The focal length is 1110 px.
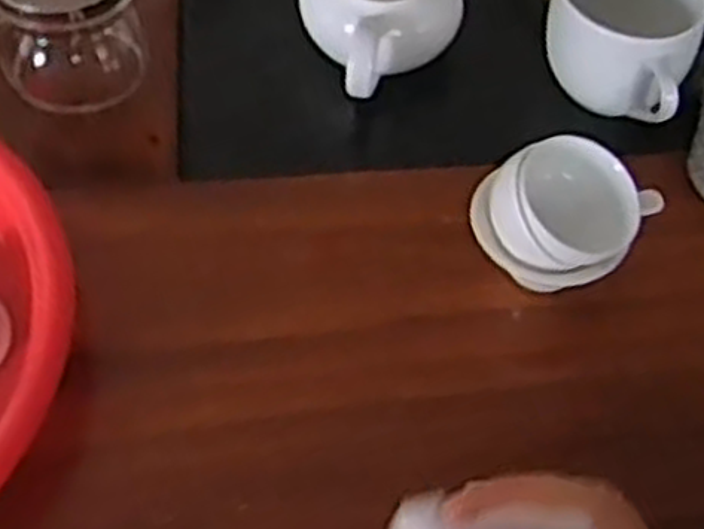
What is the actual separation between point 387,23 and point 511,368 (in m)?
0.173

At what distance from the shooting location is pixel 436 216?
19.59 inches

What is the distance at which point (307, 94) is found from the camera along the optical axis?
570mm

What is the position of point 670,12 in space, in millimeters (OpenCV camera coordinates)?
(153, -121, 514)

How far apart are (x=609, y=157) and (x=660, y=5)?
104 millimetres

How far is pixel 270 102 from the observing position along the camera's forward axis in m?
0.568

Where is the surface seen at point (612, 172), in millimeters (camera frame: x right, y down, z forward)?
(110, -39, 459)

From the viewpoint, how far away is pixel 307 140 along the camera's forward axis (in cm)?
55.8

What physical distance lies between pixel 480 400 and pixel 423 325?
0.141ft

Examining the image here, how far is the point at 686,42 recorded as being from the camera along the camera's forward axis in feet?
1.685

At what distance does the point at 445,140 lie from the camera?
22.02 inches

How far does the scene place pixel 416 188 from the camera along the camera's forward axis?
51.6 centimetres

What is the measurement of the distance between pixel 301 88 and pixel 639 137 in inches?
6.82

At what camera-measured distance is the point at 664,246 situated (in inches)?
19.66

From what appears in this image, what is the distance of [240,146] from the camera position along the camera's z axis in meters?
0.555

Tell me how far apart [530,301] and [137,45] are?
0.744 ft

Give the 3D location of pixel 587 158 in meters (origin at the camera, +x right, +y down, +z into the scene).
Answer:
(0.100, -0.045, 0.462)
